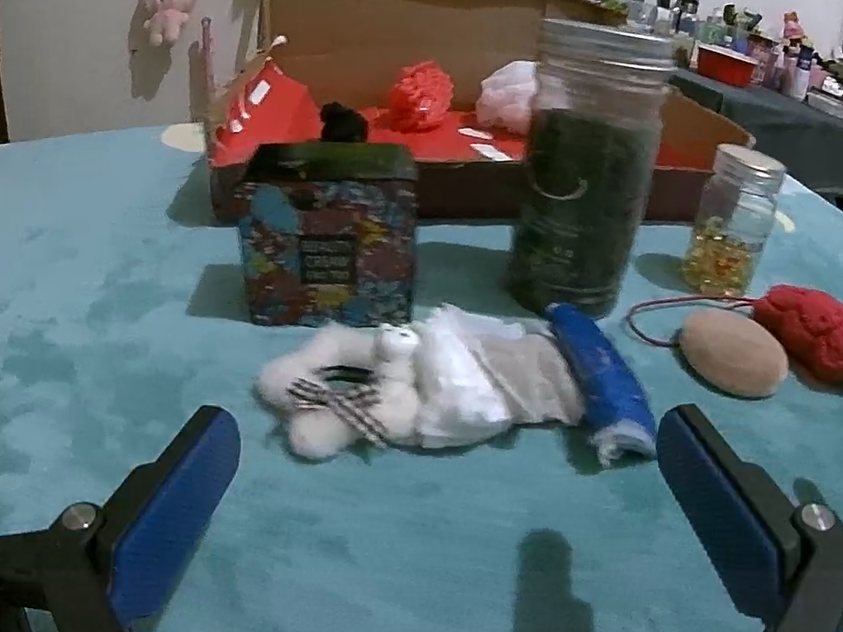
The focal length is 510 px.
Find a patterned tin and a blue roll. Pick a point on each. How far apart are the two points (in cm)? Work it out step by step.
Patterned tin: pixel (331, 236), depth ≈ 18.2 cm
Blue roll: pixel (603, 377), depth ≈ 16.2 cm
Offset in the image plane ≈ 10.7 cm
Depth offset = 18.2 - 16.2 = 2.0 cm
Total distance = sqrt(offset in the image plane^2 + depth offset^2) = sqrt(10.7^2 + 2.0^2) = 10.9 cm
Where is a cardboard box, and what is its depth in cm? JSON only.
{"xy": [446, 178], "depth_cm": 27.4}
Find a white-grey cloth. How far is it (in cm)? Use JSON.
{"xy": [496, 382], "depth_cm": 16.2}
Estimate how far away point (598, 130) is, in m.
0.178
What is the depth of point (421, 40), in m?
0.470
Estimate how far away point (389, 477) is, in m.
0.142
